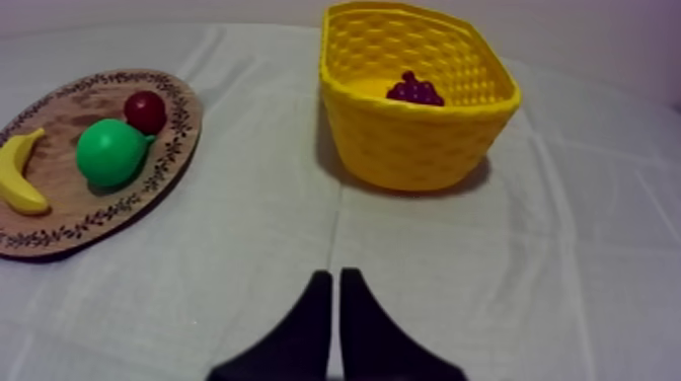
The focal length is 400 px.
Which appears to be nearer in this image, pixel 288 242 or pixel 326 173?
pixel 288 242

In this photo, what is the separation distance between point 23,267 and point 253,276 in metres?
0.219

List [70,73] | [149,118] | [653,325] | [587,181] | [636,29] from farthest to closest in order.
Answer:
[636,29], [70,73], [587,181], [149,118], [653,325]

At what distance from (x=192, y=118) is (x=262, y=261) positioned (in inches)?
7.63

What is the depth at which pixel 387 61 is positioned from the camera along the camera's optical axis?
0.470 meters

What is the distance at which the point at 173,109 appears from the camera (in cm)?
40.6

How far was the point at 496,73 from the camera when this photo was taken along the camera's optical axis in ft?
1.195

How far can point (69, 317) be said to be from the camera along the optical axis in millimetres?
237

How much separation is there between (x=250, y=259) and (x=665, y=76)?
32.40 inches

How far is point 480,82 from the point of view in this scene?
39.2 centimetres

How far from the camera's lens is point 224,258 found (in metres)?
0.298

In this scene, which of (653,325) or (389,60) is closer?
(653,325)

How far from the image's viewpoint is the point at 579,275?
12.51 inches

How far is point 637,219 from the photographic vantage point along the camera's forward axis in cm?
37.8

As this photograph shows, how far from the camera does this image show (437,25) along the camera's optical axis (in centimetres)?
43.1

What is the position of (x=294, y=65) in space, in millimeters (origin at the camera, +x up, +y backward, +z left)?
(170, -510, 76)

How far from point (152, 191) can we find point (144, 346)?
0.143 metres

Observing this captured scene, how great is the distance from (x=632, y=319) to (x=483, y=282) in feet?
0.530

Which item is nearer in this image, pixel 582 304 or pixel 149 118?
pixel 582 304

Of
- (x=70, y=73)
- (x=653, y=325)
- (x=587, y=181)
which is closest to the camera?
(x=653, y=325)

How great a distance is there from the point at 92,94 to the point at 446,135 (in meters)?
0.442

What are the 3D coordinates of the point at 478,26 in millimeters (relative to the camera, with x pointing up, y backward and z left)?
(267, -574, -206)

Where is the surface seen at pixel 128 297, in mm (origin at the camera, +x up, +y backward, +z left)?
(-81, -259, 171)
